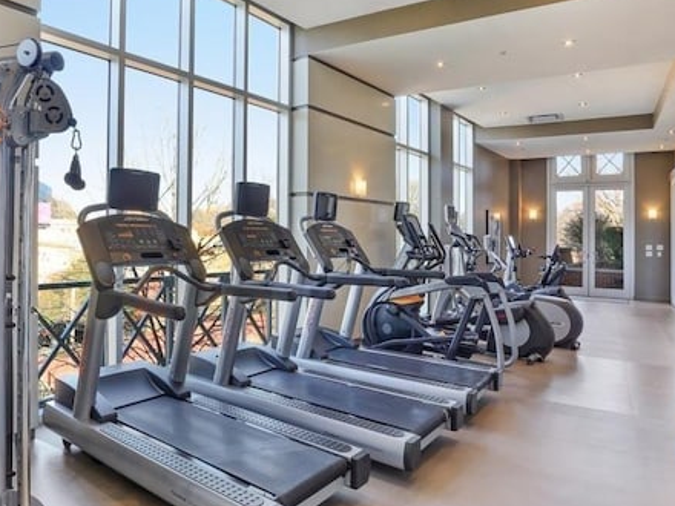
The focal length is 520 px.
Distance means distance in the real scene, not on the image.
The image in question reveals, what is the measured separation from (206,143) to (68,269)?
186 centimetres

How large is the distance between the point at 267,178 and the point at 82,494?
13.5 ft

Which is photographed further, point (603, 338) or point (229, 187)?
point (603, 338)

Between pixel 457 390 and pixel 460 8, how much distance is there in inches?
143

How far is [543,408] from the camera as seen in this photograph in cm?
448

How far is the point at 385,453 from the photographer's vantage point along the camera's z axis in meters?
3.07

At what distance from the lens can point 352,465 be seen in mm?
2720

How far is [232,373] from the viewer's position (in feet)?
13.0

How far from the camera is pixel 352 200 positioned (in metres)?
7.13

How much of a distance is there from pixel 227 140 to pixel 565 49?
12.8 feet

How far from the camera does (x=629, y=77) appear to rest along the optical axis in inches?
314

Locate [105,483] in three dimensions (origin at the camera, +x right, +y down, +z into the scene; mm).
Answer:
(-1297, 1283, 2863)

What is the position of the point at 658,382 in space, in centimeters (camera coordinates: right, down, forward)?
(310, 125, 540)

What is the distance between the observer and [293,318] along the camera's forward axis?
182 inches

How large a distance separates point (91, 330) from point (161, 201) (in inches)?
81.7

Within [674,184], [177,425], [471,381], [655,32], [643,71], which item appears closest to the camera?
[177,425]

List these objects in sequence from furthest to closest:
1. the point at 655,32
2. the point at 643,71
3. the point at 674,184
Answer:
1. the point at 674,184
2. the point at 643,71
3. the point at 655,32

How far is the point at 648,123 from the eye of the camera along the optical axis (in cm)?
1039

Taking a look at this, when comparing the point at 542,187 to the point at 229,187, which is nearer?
the point at 229,187

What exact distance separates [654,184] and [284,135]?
10.6m

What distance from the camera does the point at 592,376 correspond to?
560cm

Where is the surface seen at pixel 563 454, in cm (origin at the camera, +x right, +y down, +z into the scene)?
(143, 128, 352)
